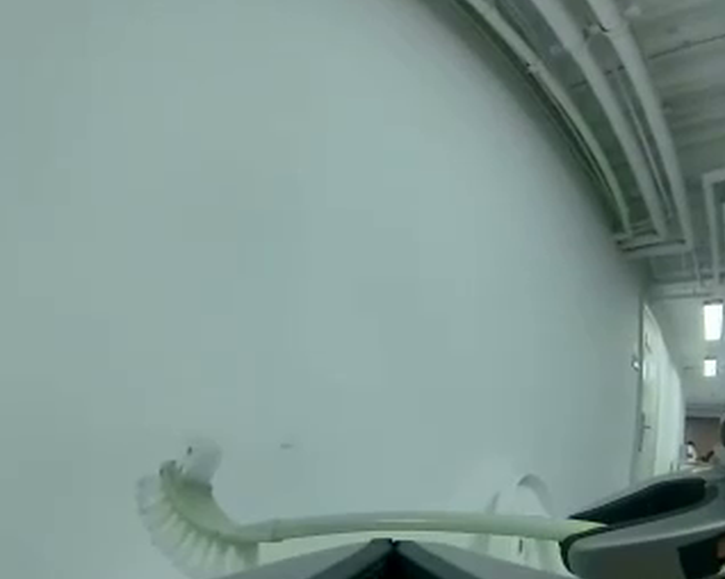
<question>Check whether the distance from the camera to point (541, 292) is below 0.9 m. (Y/N)</question>
<answer>N</answer>
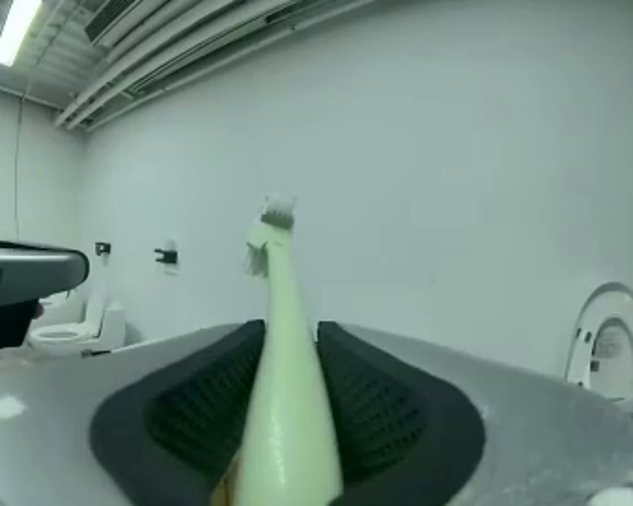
<question>Check whether the distance from the camera to point (70, 193) is below 1 m. (Y/N)</question>
<answer>N</answer>
